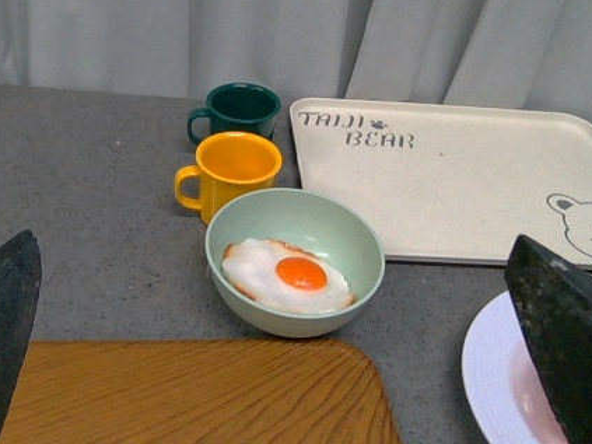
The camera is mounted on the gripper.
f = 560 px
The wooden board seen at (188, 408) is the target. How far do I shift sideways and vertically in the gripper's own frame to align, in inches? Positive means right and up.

(-1, -10)

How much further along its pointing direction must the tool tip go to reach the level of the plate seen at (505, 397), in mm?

155

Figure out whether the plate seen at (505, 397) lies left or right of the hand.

right

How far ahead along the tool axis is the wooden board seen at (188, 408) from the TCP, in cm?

14

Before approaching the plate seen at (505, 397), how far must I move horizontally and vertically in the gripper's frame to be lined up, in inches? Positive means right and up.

(7, -10)

